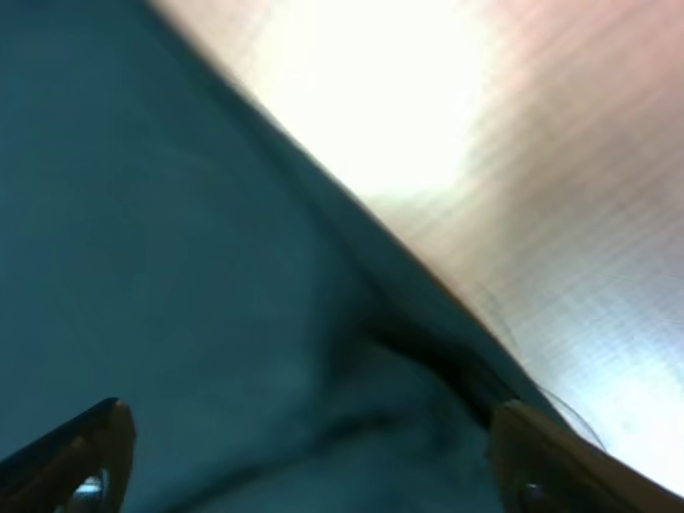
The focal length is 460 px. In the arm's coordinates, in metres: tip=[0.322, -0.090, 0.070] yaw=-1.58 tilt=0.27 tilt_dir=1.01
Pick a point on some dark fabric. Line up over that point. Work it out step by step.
Dark fabric: at (117, 250)
Where the gripper would land: (363, 287)
Gap right in the picture ≈ -0.107 m
Gap up in the picture ≈ 0.006 m
Picture right, in the arm's axes = (cos(yaw), sin(yaw)) = (cos(-1.58), sin(-1.58)) = (-0.009, -1.000)
Picture up, in the arm's axes = (-sin(yaw), cos(yaw)) = (1.000, -0.009)
Move = gap right × picture right + gap up × picture up = -0.107 × (-0.009, -1.000) + 0.006 × (1.000, -0.009) = (0.007, 0.107) m
New position = tip + move = (0.322, -0.090) + (0.007, 0.107) = (0.329, 0.017) m
Length of the move = √(0.007² + 0.107²) = 0.107 m
Already lined up (within 0.02 m)? 0.107 ≥ 0.02, so no
